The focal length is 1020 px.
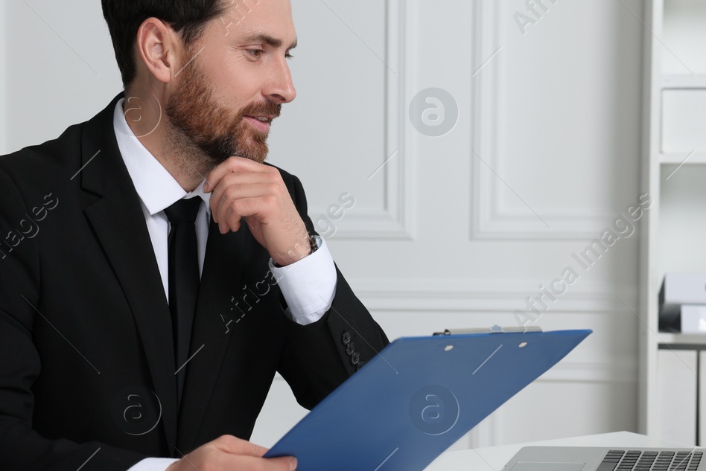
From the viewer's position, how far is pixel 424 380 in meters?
1.00

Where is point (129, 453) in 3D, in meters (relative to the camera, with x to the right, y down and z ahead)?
(-0.25, 0.24, 1.11)

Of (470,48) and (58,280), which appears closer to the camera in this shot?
(58,280)

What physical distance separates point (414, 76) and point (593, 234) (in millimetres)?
679

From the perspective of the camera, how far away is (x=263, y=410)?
295 cm

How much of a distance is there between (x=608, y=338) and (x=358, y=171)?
850 mm

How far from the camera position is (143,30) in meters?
1.70

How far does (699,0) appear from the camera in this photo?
9.32 feet

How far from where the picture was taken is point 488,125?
294 cm

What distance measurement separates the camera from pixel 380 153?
9.65 ft

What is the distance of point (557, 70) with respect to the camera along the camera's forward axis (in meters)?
2.95

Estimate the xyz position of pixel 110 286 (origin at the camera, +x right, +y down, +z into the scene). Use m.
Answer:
(-0.35, 0.07, 1.45)

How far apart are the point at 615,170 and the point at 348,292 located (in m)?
1.57

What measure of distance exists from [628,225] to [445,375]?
200cm

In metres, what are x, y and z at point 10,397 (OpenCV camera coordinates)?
(-0.44, 0.21, 1.27)

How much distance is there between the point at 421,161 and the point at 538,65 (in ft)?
1.40

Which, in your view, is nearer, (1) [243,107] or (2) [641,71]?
(1) [243,107]

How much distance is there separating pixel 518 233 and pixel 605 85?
482mm

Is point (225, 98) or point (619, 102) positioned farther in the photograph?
point (619, 102)

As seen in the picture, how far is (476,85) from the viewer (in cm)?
294

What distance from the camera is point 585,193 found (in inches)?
116
